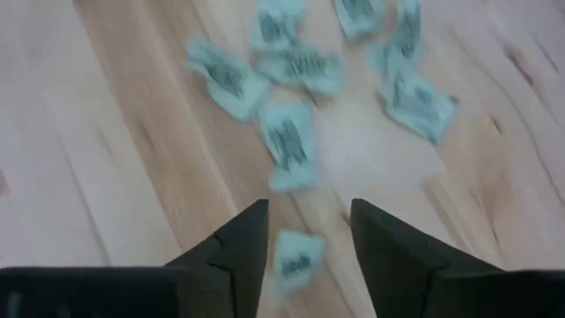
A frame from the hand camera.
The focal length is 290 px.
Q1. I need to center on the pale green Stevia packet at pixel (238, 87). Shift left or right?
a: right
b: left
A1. b

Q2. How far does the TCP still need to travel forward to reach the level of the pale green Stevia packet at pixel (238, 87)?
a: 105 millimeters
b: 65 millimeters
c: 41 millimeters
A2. a

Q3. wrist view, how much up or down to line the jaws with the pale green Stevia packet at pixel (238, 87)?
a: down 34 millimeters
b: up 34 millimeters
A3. b

